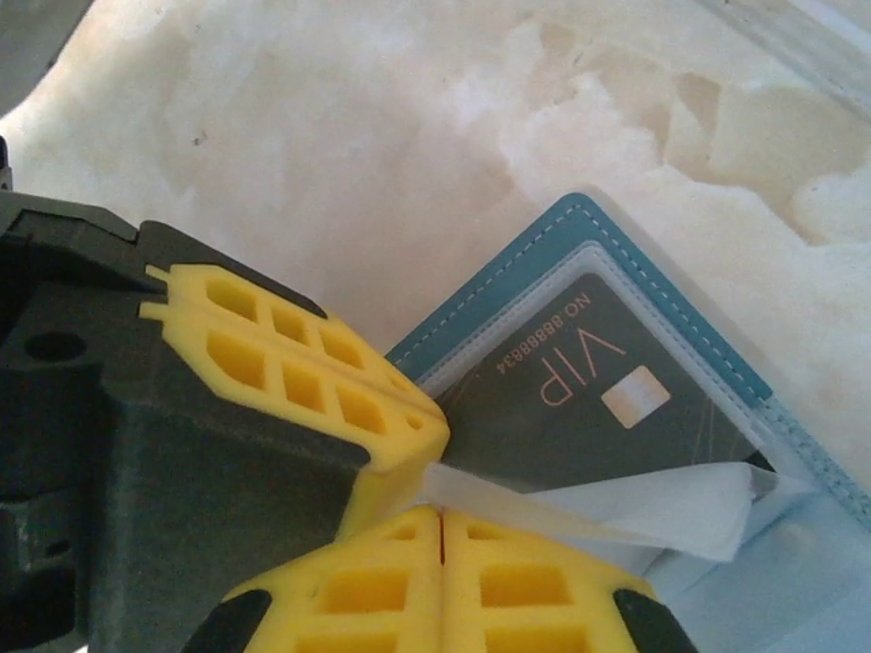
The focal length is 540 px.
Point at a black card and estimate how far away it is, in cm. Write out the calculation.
Pixel: (579, 400)
Opposite edges: (521, 488), (673, 358)
Span in the image = √((673 - 521)² + (488 - 358)²) = 200 px
Physical span ≈ 4.2 cm
Depth = focal length × physical span / span in the image = 540 × 4.2 / 200 = 11.3 cm
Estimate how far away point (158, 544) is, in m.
0.07
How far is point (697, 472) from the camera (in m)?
0.10
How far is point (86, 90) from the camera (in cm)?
19.2
